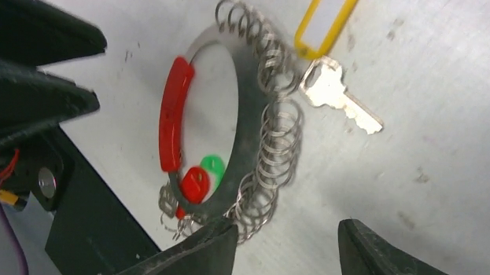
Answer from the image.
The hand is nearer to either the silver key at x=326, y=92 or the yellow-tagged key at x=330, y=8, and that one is the silver key.
